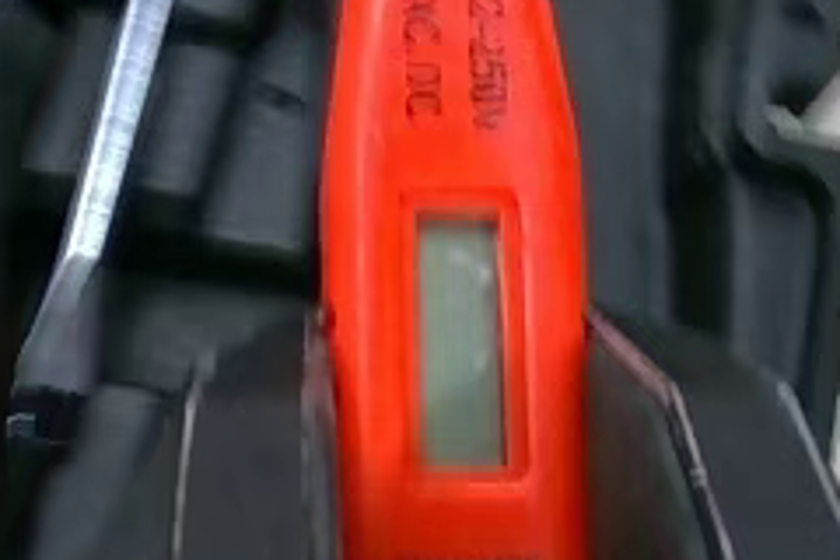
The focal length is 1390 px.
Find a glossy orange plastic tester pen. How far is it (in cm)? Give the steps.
Pixel: (453, 173)
Opposite edges: (330, 338), (582, 329)
Apparent span = sqrt((582 - 330)**2 + (338 - 329)**2) = 252 px
Real span ~ 1.6 cm
Distance = focal length * real span / apparent span = 1390 * 1.6 / 252 = 8.8 cm
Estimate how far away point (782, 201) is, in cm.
19.9
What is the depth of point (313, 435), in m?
0.073
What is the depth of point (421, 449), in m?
0.087
